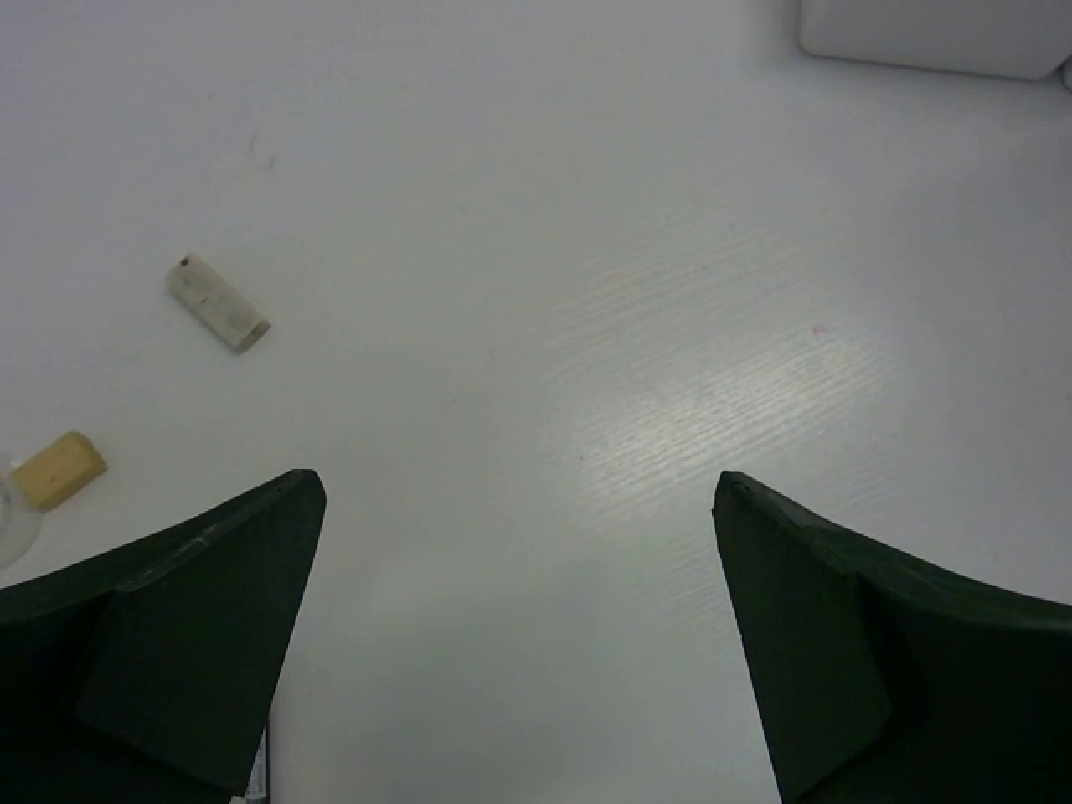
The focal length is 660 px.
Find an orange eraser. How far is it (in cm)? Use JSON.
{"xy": [59, 469], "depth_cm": 30.1}
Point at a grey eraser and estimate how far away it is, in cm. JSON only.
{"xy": [216, 302], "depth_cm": 32.0}
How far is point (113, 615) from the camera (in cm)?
7.8
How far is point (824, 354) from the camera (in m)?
0.328
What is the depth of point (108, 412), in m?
0.318
